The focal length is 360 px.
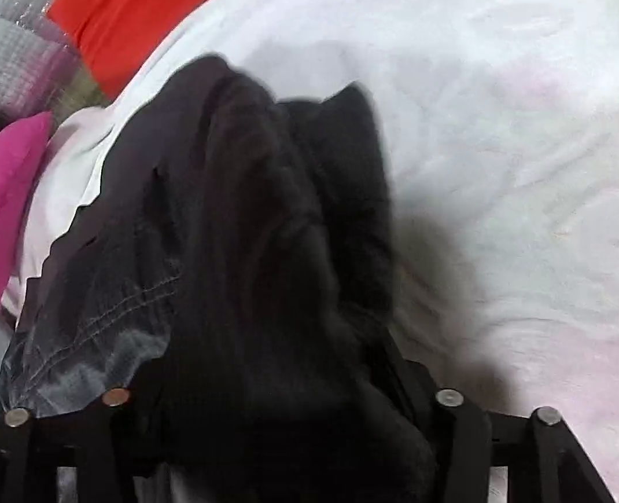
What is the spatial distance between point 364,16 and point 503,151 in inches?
5.55

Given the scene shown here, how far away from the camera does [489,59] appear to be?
5.27 inches

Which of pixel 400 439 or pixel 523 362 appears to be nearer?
pixel 400 439

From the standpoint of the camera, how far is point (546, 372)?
91mm

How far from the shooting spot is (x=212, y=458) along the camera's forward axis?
0.234 ft

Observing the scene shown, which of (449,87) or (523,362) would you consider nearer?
(523,362)

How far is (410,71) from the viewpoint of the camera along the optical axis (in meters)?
0.159

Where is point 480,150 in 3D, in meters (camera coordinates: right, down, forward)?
(0.070, -0.040, 0.128)

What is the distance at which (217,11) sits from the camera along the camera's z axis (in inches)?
14.76

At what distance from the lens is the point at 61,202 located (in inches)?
18.33

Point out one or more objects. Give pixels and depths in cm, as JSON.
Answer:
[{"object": "blanket", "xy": [531, 58], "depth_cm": 12.1}]

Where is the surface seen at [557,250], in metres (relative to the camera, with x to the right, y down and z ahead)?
(0.085, 0.001, 0.100)

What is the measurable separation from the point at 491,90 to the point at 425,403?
12.9 cm

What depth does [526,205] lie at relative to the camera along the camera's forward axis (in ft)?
0.366

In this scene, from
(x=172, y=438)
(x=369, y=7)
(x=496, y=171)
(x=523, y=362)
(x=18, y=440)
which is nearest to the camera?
(x=18, y=440)

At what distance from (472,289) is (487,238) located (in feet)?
0.064

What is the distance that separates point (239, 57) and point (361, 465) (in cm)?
30.7

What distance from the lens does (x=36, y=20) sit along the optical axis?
0.530 metres
